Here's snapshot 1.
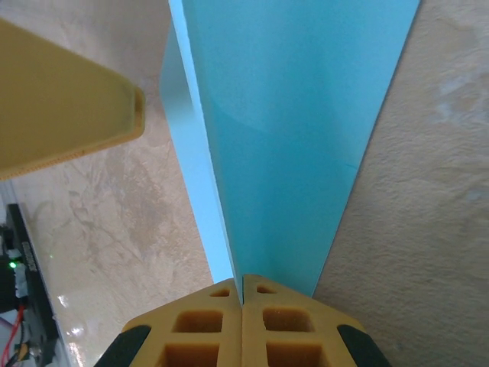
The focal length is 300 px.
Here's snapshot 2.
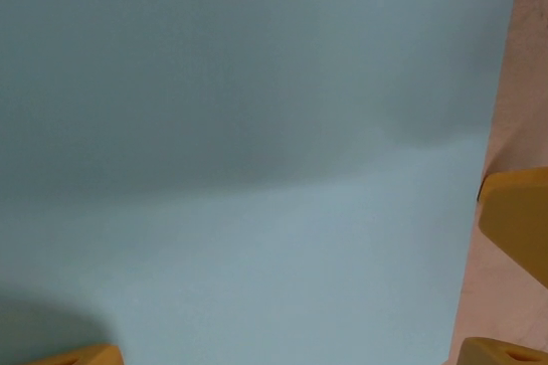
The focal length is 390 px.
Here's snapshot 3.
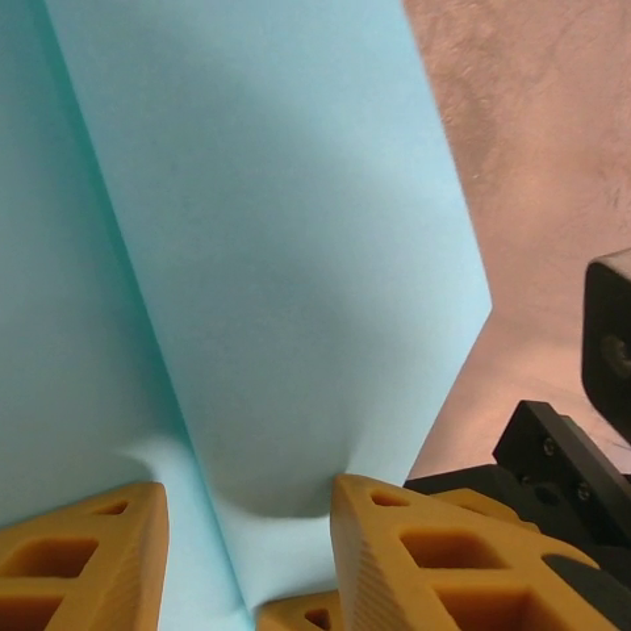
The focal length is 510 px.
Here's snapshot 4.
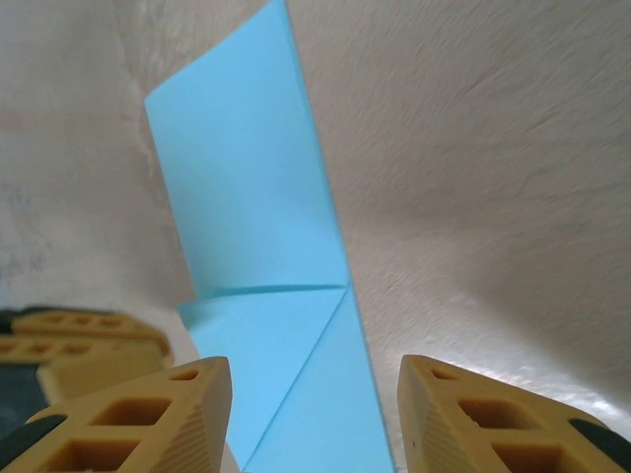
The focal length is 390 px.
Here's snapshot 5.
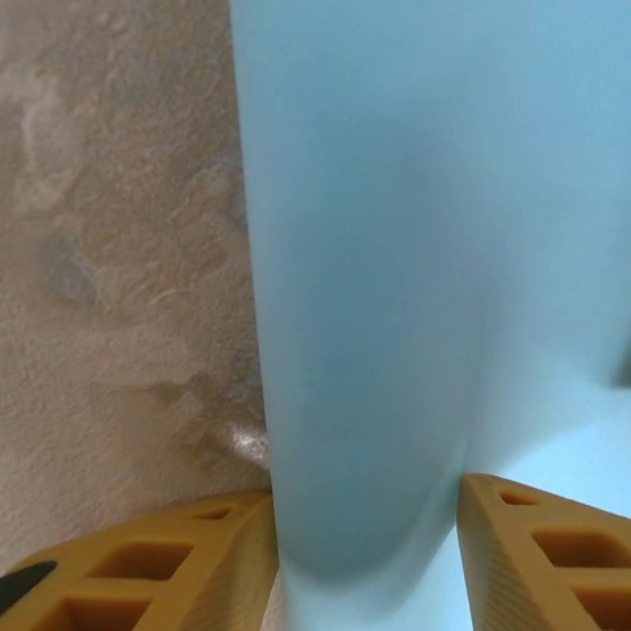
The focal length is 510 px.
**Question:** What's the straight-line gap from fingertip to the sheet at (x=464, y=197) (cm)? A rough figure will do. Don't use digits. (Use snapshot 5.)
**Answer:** Six centimetres

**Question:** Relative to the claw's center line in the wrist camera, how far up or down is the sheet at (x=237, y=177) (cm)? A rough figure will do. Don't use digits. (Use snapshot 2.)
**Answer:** Four centimetres up

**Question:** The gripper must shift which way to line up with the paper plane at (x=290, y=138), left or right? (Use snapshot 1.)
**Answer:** Right

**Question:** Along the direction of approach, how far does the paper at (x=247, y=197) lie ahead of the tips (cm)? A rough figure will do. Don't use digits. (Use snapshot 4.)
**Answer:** Eight centimetres

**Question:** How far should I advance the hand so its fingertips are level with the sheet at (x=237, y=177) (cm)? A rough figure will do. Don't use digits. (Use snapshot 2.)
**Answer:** Three centimetres

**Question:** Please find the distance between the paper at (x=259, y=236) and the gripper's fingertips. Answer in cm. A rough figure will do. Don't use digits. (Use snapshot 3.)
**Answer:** Five centimetres

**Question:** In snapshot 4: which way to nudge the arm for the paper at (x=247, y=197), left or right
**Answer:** Left

